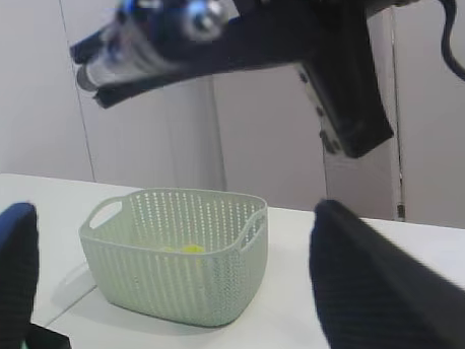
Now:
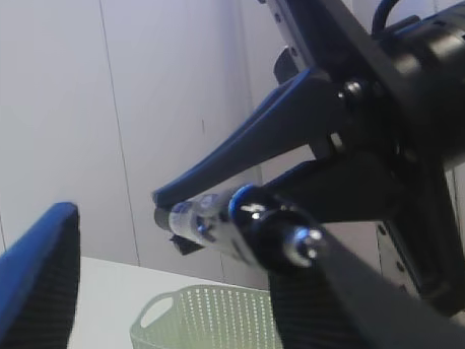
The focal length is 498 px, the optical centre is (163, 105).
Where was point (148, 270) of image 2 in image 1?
[101, 184]
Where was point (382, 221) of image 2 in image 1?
[302, 66]
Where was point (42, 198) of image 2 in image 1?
out of view
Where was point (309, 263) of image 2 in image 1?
on the gripper
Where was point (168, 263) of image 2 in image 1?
[123, 182]
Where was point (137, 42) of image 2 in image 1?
out of view
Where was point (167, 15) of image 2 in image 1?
out of view
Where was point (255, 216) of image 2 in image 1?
moved
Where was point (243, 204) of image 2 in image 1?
moved
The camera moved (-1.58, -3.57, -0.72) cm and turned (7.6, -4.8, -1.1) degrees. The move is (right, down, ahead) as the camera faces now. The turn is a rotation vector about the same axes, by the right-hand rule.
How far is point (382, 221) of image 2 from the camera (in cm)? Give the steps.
Same point in image 1: (302, 66)
Lens distortion: small
Corrected for the turn = (302, 66) rotated by (-7.6, 4.8, 1.1) degrees = (348, 135)
Shift in y = 135 - 221 = -86 px
Pixels from centre = 135 - 105 = 30 px
Depth = (focal length × move down - pixels from centre × move ahead) / shift = (498 × (-3.57) - 30 × (-0.72)) / (-86) = (-1777.86 - (-21.6)) / (-86) = -1756.26 / (-86) = 20.4 cm
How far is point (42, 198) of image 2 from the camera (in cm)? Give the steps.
Same point in image 1: out of view, so can't triangulate
Depth ≈ 119.6 cm
